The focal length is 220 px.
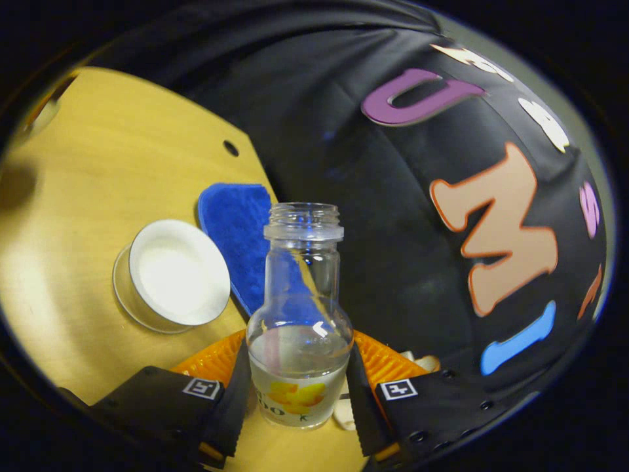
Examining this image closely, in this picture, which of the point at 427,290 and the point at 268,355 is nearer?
the point at 268,355

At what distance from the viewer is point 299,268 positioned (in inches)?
3.69

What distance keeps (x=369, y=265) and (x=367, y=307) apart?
11.4 centimetres

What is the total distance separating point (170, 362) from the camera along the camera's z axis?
127 millimetres

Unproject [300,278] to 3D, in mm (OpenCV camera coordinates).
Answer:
(-6, 22, 94)

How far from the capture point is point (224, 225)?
29.0 cm

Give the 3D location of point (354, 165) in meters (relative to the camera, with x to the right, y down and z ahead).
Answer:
(0.096, -0.187, 0.460)

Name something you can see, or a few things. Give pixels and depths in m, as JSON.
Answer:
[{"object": "bottle", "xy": [300, 334], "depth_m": 0.090}]

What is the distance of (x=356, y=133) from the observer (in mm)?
453

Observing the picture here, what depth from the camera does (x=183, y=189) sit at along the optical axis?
0.883 feet

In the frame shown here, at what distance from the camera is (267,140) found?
51.8 centimetres

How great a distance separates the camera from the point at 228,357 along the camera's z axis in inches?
3.58

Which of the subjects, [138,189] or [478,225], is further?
[478,225]

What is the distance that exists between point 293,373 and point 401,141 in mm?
510

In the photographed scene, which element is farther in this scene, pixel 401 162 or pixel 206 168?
pixel 401 162

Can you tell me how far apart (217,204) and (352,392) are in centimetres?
31.6

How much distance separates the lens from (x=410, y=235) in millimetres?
411

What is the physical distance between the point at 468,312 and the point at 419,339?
139 millimetres
